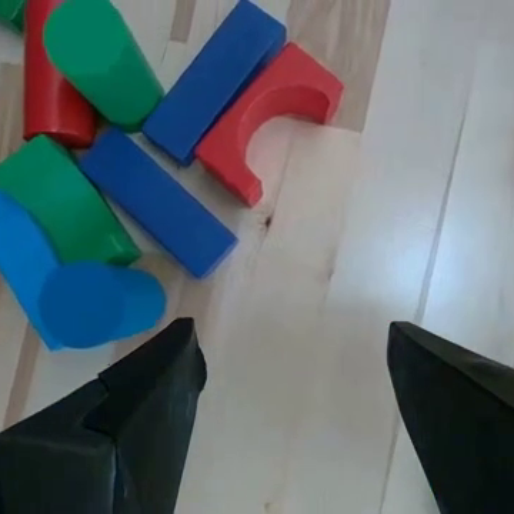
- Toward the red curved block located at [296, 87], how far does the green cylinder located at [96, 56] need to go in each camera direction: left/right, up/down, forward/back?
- Right 7.1 cm / down 0.1 cm / forward 2.8 cm.
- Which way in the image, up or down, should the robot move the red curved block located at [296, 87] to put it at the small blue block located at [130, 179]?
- Down.
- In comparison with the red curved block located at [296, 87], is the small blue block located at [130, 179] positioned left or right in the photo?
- Left.
